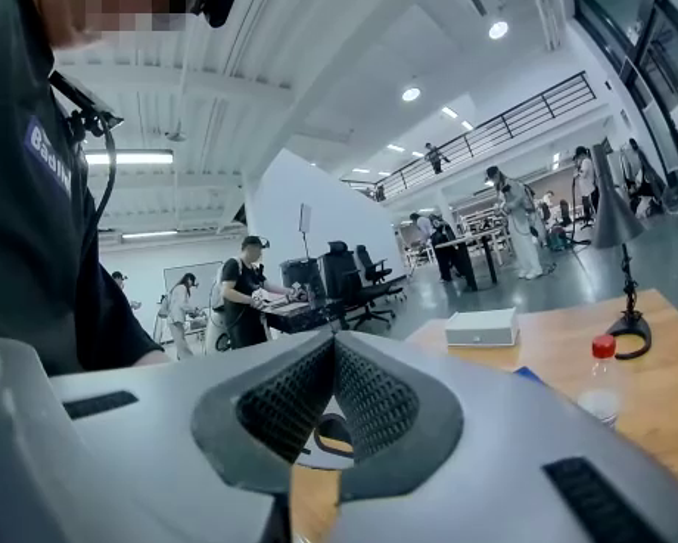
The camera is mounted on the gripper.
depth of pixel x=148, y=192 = 276 centimetres
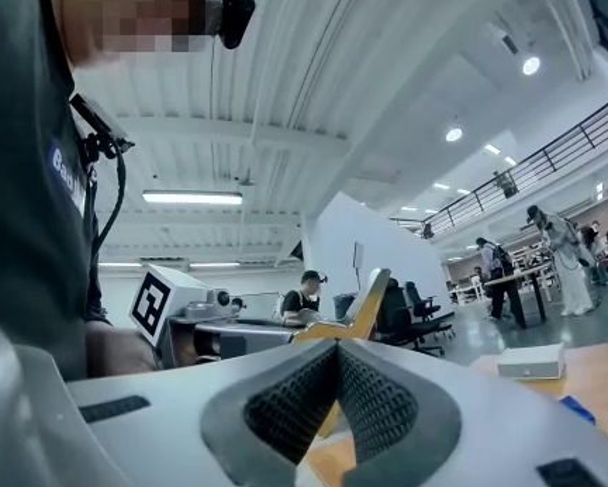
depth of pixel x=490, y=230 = 371 centimetres
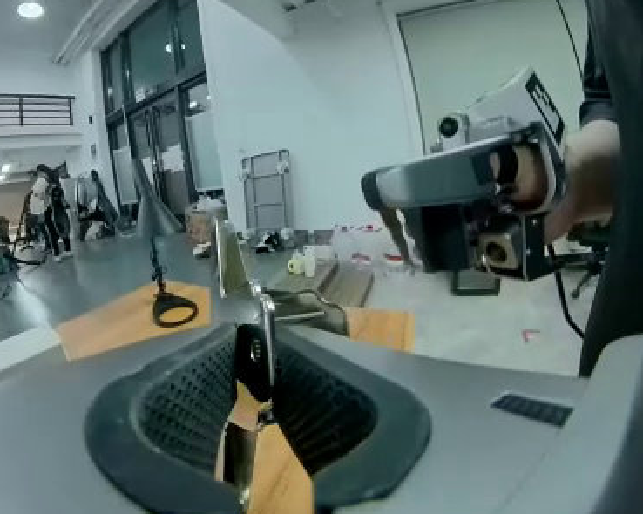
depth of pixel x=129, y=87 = 315 centimetres
